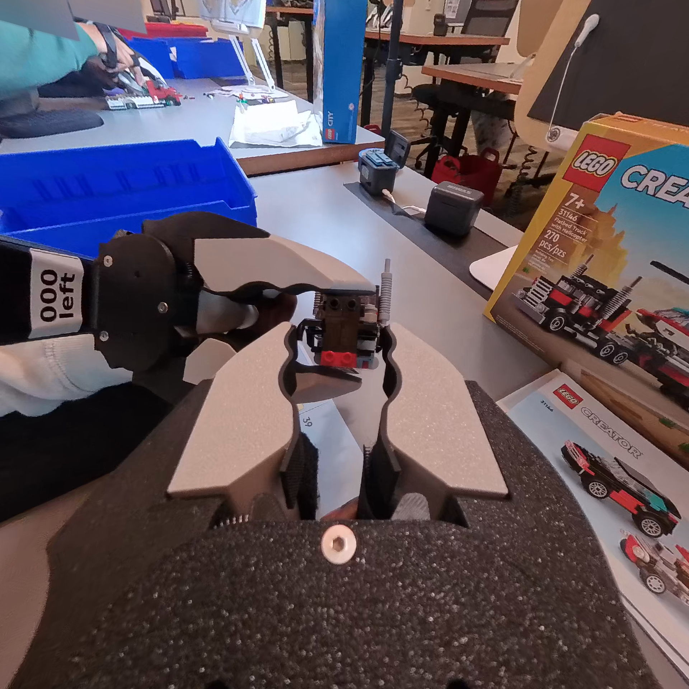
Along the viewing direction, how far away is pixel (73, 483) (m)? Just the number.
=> 0.207
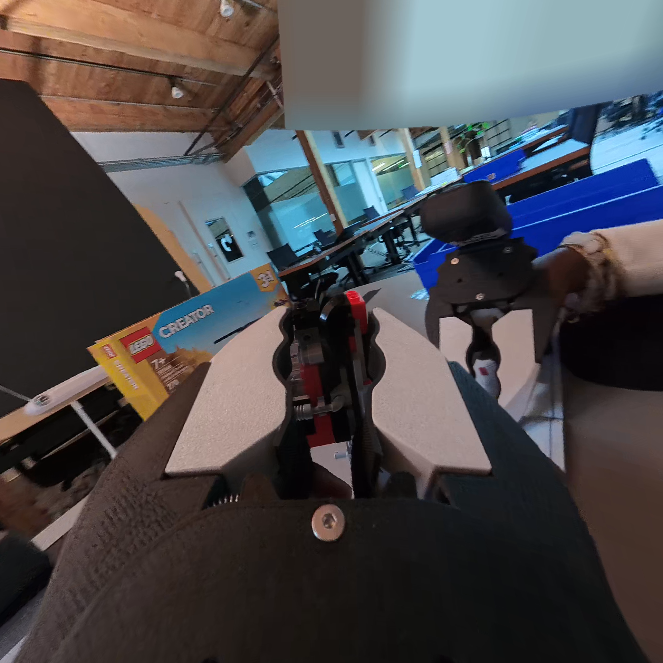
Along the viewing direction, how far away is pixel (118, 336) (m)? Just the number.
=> 0.289
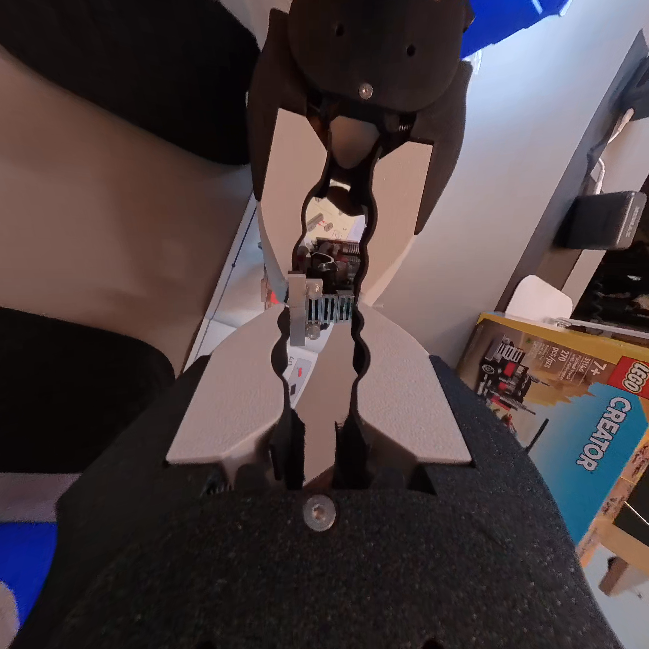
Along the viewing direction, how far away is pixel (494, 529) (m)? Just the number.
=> 0.052
